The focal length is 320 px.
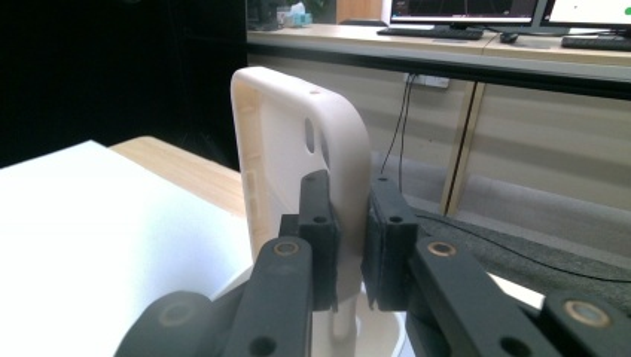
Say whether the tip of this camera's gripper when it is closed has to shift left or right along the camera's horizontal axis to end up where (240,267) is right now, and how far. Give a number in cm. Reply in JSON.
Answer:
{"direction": "left", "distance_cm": 8.3}

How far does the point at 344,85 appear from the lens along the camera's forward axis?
143.9 centimetres

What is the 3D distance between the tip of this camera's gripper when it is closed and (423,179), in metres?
1.443

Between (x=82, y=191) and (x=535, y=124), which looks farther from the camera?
(x=535, y=124)

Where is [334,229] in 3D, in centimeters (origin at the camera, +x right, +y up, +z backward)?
(0.5, -1.3, -7.9)

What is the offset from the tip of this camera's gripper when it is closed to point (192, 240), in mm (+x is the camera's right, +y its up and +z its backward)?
(-144, -63, -245)

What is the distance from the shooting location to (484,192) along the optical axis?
146.6 centimetres

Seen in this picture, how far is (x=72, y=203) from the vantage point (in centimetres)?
42.5

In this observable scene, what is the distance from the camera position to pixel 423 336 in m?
0.069

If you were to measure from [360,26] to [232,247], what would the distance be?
1.751m

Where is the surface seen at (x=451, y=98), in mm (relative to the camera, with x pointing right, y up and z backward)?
(522, 301, -1231)

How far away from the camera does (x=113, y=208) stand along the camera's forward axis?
16.23 inches

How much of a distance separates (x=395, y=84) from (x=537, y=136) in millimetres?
549

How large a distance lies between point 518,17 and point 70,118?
1.825 meters

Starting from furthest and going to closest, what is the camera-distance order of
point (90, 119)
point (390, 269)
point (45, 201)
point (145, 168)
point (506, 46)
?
point (90, 119), point (506, 46), point (145, 168), point (45, 201), point (390, 269)

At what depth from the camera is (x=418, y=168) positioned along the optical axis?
1460mm

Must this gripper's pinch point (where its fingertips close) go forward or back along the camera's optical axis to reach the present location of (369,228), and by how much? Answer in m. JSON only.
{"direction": "back", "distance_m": 0.026}

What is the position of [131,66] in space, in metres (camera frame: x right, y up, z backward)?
(-0.791, 0.482, -1.388)

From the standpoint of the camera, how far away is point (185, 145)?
1.656 m

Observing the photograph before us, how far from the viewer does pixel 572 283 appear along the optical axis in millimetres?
1215

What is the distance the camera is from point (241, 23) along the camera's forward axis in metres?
1.220

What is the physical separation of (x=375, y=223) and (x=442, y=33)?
1.492 metres

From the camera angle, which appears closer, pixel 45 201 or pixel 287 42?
pixel 45 201

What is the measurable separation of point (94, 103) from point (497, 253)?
1.787 metres

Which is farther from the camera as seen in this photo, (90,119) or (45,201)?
(90,119)

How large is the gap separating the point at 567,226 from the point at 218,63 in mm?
1615

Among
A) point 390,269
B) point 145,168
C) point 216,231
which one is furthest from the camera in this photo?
point 145,168
